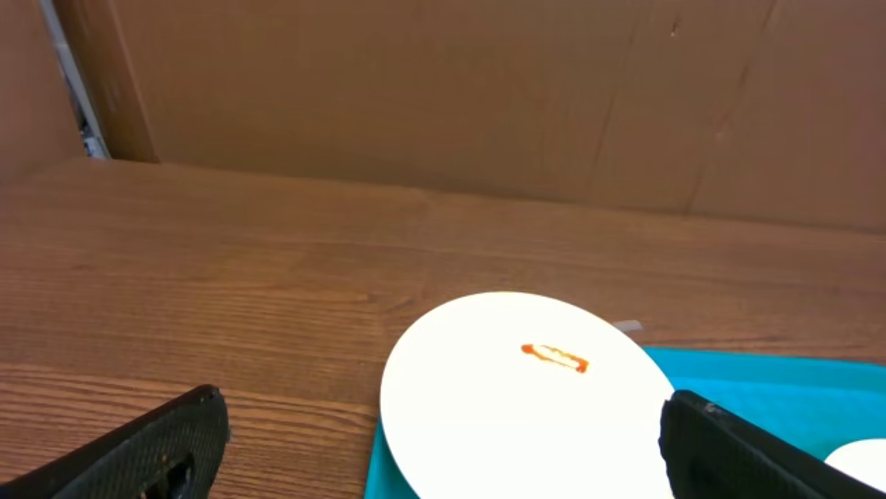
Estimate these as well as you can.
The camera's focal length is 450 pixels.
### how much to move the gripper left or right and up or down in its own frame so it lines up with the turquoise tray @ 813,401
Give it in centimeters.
Move the gripper 27.4 cm right and 17.3 cm down.

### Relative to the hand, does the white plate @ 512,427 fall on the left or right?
right

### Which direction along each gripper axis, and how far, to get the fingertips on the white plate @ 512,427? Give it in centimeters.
Using the gripper's own axes, the move from the fingertips to the white plate @ 512,427 is 4.3 cm right, 15.2 cm down and 13.4 cm forward.

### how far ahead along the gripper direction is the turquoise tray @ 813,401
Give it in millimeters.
Roughly 177 mm ahead of the tips.

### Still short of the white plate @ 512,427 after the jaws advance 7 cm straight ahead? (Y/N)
Y

